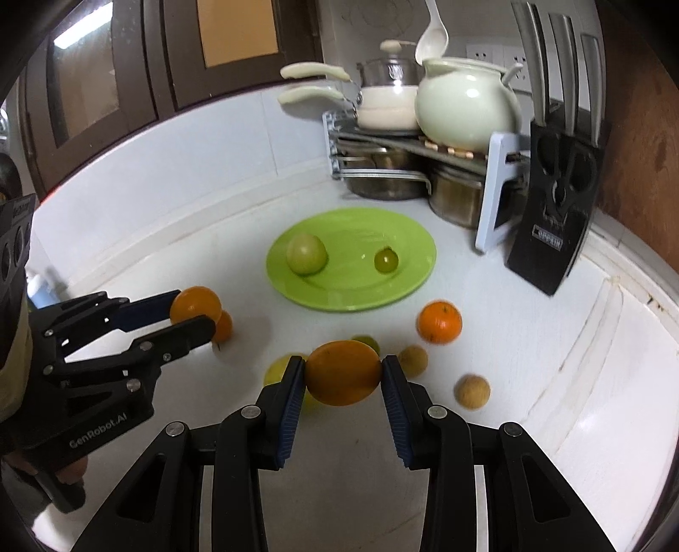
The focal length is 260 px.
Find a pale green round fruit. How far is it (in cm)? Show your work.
Pixel: (307, 255)
Endpoints: (307, 233), (307, 275)
Size in the image = 275 - 233 = 42 px
Real size ≈ 5.0 cm
Depth = focal length × real size / size in the image = 260 × 5.0 / 42 = 31.0 cm
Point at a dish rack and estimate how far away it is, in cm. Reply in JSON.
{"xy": [508, 161], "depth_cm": 24.5}
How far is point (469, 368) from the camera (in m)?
0.21
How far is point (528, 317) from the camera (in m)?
0.24
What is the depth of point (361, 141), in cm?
41.2
